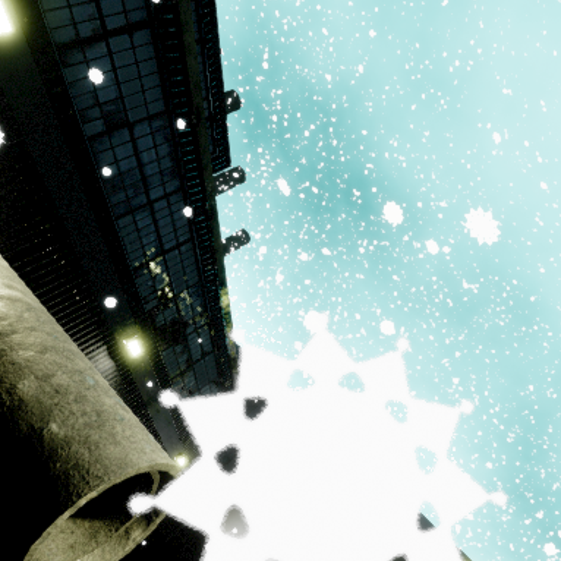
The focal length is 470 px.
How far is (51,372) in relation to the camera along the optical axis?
3154mm

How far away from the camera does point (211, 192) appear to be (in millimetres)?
9251

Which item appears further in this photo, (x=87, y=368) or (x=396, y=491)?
(x=87, y=368)

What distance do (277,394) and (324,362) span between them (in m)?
0.03

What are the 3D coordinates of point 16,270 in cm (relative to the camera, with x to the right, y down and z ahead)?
(-400, -9, 757)

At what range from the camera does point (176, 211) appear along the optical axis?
9303 millimetres

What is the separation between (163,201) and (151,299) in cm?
223

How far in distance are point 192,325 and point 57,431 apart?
8.76 m

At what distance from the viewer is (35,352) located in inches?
129

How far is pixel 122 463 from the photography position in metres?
2.70

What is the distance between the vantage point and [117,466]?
8.78 ft

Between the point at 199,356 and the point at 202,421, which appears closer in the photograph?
the point at 202,421

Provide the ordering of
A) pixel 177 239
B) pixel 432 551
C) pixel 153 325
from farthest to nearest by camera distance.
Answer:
1. pixel 153 325
2. pixel 177 239
3. pixel 432 551

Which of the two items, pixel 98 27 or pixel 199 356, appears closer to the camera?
pixel 98 27

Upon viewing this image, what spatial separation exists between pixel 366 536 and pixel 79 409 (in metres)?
3.11

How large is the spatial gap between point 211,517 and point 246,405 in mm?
20808

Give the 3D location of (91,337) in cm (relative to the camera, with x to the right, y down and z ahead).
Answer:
(-362, 117, 930)

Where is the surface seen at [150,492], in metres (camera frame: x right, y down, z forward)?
(-0.91, 1.51, 3.23)

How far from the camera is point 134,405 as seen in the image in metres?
11.3

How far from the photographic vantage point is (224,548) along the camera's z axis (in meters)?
0.20

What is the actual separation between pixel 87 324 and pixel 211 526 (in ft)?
31.4

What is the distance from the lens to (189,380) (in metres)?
12.7

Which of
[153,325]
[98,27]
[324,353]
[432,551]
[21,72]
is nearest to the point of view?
[432,551]
